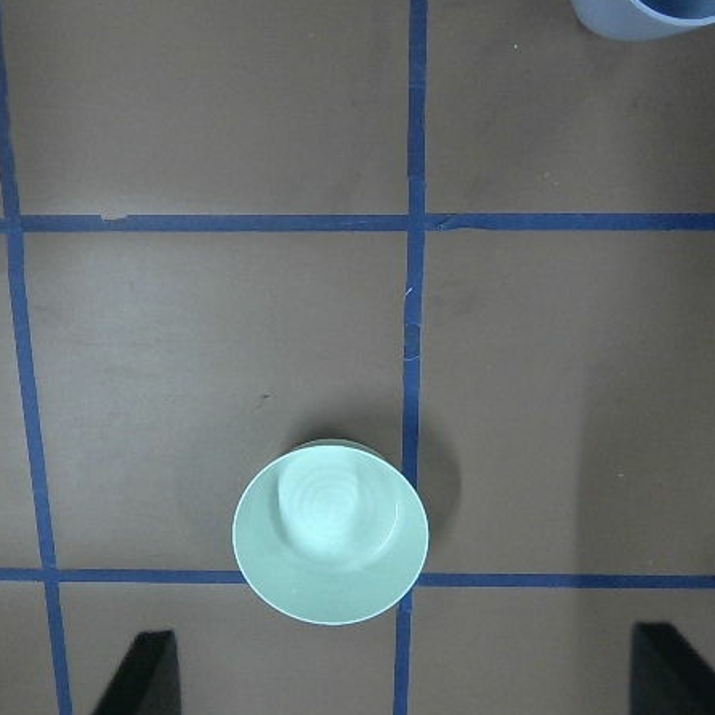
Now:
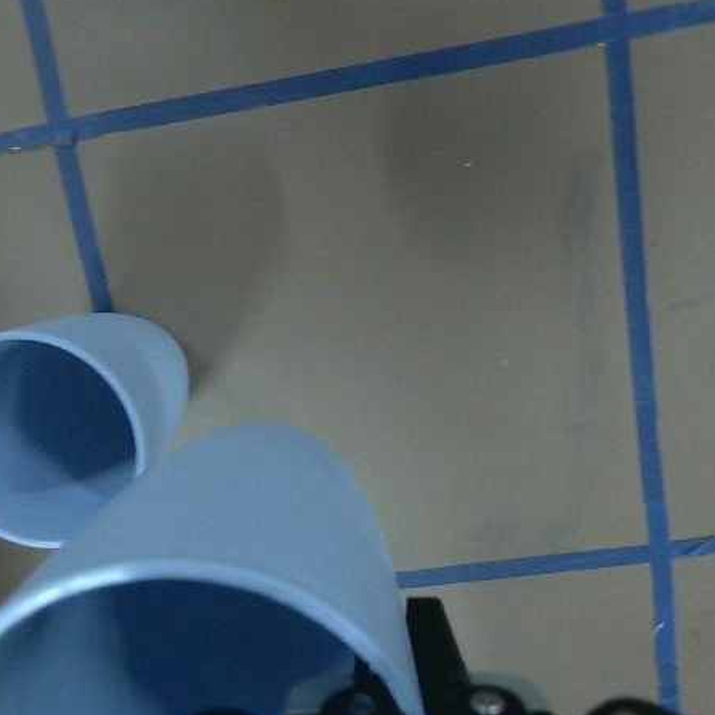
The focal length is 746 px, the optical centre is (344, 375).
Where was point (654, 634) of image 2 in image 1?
[405, 297]
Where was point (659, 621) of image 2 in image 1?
[410, 286]
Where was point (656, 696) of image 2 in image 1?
[402, 354]
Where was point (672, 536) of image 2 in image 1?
[427, 208]
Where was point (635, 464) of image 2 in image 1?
[404, 140]
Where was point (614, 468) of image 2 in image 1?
[388, 142]
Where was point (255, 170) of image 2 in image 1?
out of view
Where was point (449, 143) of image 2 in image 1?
out of view
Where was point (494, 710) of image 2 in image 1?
on the gripper
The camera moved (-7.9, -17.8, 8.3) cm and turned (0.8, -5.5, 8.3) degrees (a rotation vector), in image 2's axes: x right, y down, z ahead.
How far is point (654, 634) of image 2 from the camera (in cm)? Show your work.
In image 1: (405, 297)
Lens distortion: small
Without the rotation = (405, 297) rotated by (-0.8, 5.5, -8.3) degrees = (466, 293)
Disparity in y = 293 - 634 = -341 px
Pixels from centre = 293 - 375 = -82 px
Depth = (focal length · move down - pixels from centre · move ahead) / disparity = (746 · (-17.8) - (-82) · 8.3) / (-341) = (-13278.8 - (-680.6)) / (-341) = -12598.2 / (-341) = 36.9 cm
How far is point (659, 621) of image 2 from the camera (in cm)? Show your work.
In image 1: (410, 286)
Lens distortion: small
Without the rotation = (410, 286) rotated by (-0.8, 5.5, -8.3) degrees = (470, 282)
Disparity in y = 282 - 621 = -339 px
Pixels from centre = 282 - 375 = -93 px
Depth = (focal length · move down - pixels from centre · move ahead) / disparity = (746 · (-17.8) - (-93) · 8.3) / (-339) = (-13278.8 - (-771.9)) / (-339) = -12506.9 / (-339) = 36.9 cm
